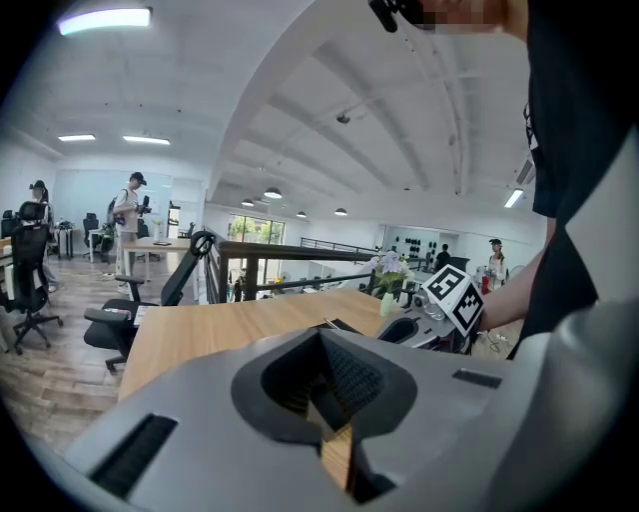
(1) For this image, is the point at (430, 139) less than 5 m away from the camera?
Solution: yes
(2) What's the distance from my viewpoint to the point at (346, 307)? Reply in plain English.
Solution: Roughly 0.79 m.
(3) 5 m: is the point at (301, 196) farther than that from the camera?
Solution: yes
(4) Need the closer of the point at (408, 156) and the point at (358, 170) to the camera. Reply in plain English.
Solution: The point at (408, 156) is closer to the camera.
